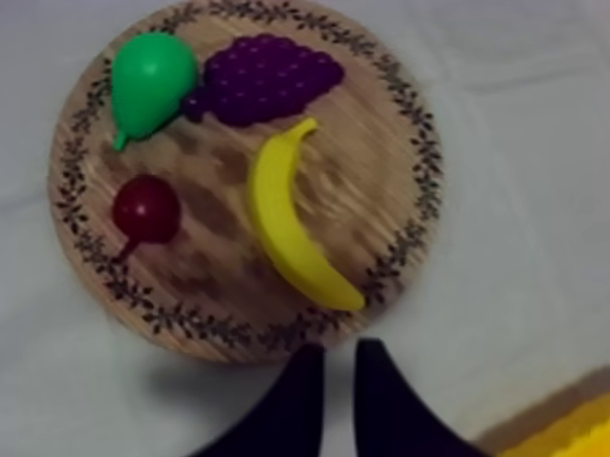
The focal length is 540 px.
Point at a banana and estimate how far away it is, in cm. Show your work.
Pixel: (305, 269)
Opposite edges: (275, 135), (320, 304)
Apparent size = √((320 − 275)² + (304 − 135)²) = 175 px
Actual size ≈ 12.4 cm
Distance from the camera = focal length × actual size ÷ apparent size = 540 × 12.4 ÷ 175 = 38.3 cm
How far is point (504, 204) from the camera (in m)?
0.435
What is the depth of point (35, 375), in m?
0.327
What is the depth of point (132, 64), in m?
0.329
